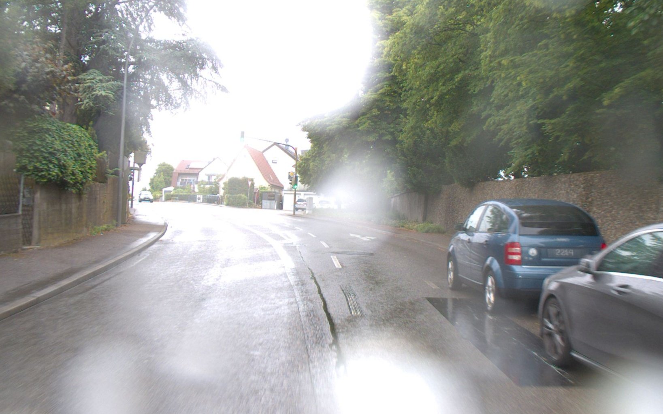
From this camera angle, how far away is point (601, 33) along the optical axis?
12.8 m

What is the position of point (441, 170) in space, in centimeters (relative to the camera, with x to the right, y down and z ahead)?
(559, -175, 3328)

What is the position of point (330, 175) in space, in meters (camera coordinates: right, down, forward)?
(-0.09, -2.64, 57.32)

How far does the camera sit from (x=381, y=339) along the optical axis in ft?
23.2

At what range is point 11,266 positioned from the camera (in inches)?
481

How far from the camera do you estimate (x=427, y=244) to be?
2232 cm

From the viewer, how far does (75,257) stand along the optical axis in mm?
14672

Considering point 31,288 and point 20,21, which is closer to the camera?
point 31,288

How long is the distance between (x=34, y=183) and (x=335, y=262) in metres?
7.34

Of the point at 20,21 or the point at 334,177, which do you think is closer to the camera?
the point at 20,21

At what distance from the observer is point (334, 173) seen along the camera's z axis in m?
56.5

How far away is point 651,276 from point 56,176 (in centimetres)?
1457

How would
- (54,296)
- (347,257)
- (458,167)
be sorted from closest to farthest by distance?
(54,296), (347,257), (458,167)

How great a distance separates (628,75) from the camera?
12.1 m

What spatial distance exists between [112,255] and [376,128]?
75.5 ft

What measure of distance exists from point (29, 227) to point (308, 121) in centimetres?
2947

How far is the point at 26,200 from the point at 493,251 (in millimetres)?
11056

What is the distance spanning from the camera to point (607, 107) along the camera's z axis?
11548 mm

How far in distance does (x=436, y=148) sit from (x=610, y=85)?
20.5 m

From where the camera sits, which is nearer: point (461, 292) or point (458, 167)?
point (461, 292)

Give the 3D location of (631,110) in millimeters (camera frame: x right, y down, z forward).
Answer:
(6355, -1949, 13762)

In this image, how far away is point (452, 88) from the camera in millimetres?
25411

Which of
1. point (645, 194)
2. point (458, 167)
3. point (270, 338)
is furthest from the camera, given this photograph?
point (458, 167)
